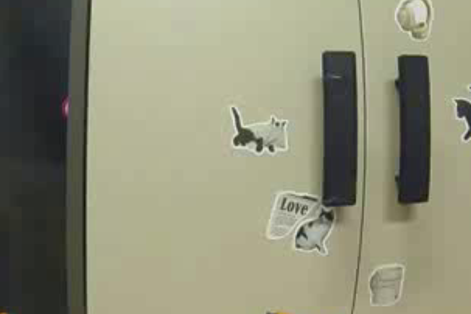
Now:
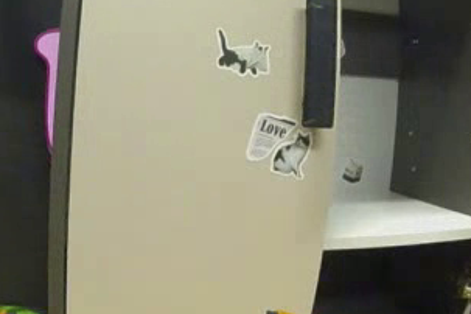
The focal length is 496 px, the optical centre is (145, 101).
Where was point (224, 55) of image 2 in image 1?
[239, 133]
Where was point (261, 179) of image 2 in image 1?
[284, 253]
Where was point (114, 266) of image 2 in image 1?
out of view
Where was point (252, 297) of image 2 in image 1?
out of view
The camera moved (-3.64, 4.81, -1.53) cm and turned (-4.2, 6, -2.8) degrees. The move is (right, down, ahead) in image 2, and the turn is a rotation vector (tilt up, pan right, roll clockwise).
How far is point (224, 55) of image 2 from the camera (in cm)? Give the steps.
Match in image 1: (239, 133)
Lens distortion: too large to triangulate
Estimated depth ≈ 44.3 cm
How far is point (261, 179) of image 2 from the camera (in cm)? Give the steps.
Match in image 1: (284, 253)
Lens distortion: too large to triangulate
Estimated depth ≈ 45.0 cm
